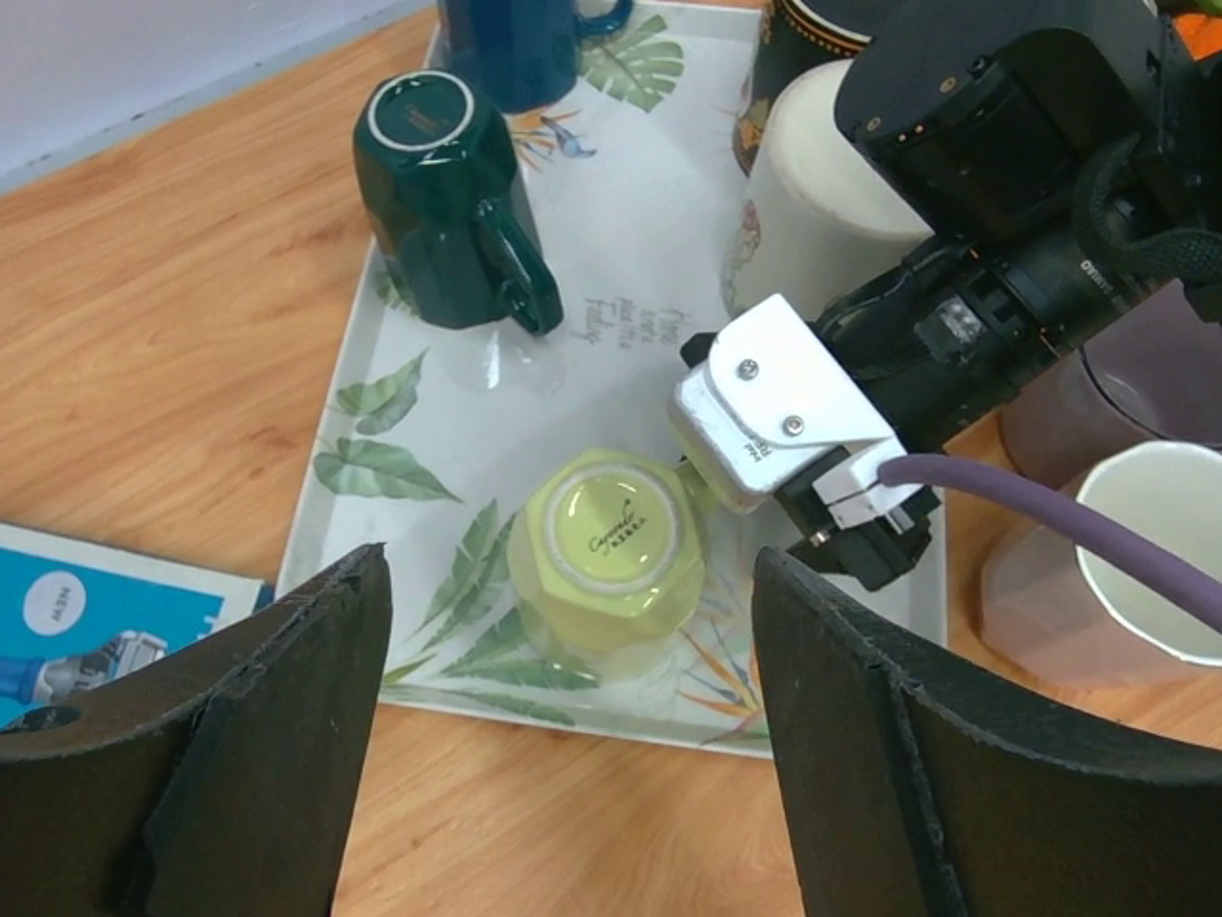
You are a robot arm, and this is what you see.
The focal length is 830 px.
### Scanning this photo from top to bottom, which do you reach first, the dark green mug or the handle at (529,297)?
The dark green mug.

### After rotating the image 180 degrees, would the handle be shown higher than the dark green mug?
Yes.

